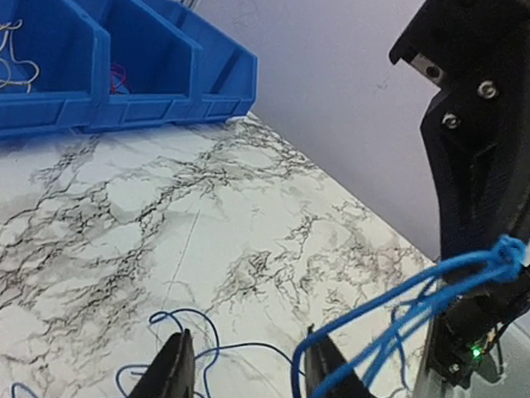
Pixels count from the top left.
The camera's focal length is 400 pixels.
To stack the knot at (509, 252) on top of the marble, which way across the picture must the knot be moved, right or left?
Left

Would rotating the camera to the left push the knot further from the centre of view?
Yes

Would the marble be in the half of this photo touching the neighbouring image if the neighbour went on the left?
Yes

Were the two exactly the same model, which would appear bigger in this gripper's view, the knot or the marble?
The knot

